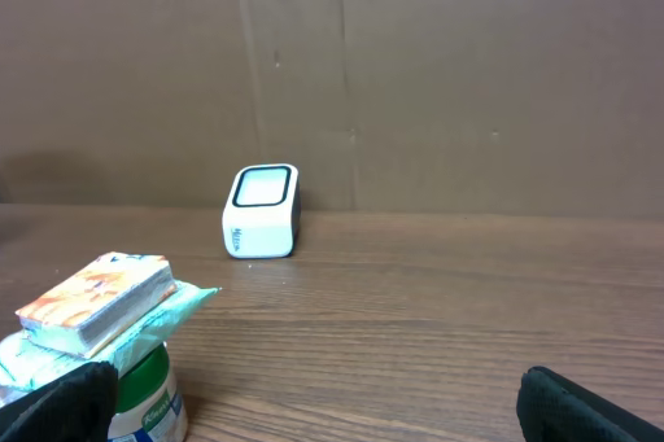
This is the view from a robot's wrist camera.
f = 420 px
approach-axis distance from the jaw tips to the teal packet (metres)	0.107
